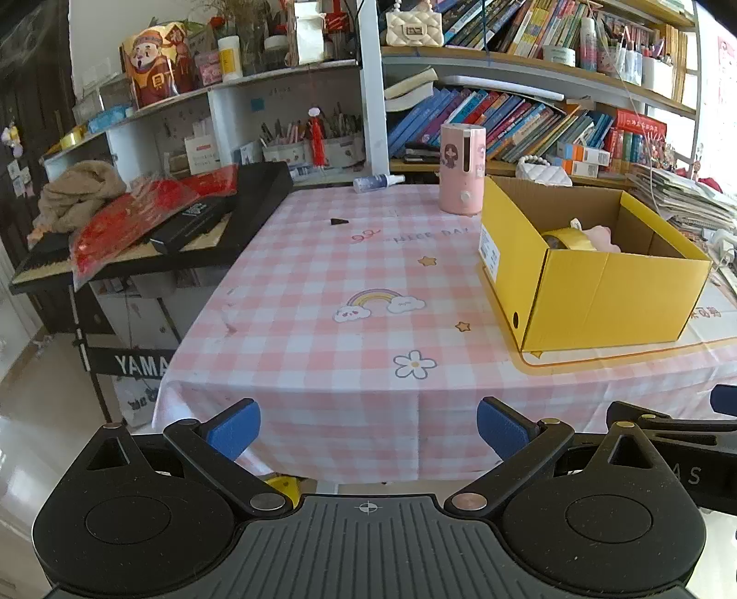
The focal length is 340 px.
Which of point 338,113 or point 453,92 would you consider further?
point 338,113

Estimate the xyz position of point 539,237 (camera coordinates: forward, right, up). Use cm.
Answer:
(26.3, 14.4, 6.8)

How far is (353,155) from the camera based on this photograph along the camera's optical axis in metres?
0.864

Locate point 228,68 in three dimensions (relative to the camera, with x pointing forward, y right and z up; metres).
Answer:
(0.628, -0.348, 0.613)

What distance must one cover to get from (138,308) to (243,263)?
89.8cm

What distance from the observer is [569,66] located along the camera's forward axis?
53.0 centimetres

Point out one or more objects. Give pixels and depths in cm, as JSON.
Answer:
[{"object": "black keyboard", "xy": [230, 221], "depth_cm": 58.8}, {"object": "pink checked tablecloth", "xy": [322, 257], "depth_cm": 49.1}]

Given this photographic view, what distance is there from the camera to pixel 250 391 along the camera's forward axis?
1.028 ft

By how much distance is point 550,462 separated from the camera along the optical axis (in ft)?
0.238

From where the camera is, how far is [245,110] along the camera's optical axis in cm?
85.6

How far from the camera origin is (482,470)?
15.24 inches

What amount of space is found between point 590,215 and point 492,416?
45.5cm

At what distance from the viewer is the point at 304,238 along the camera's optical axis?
1.798 feet

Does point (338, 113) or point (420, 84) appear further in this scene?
point (338, 113)

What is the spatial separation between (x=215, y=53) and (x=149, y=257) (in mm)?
558

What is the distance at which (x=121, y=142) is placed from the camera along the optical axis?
2.483 feet

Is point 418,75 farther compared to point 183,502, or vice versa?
point 418,75

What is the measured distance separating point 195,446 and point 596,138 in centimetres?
103.3
